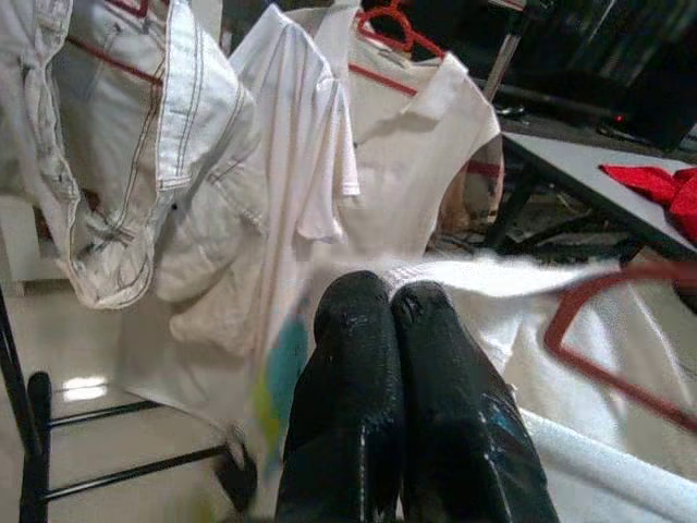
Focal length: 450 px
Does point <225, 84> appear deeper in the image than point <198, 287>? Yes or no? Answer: No.
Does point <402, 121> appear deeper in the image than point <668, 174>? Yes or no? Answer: No.
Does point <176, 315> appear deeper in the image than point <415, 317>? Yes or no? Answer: Yes.
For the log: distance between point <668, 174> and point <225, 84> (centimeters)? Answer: 73.3
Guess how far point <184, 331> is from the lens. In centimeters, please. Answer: 65.1
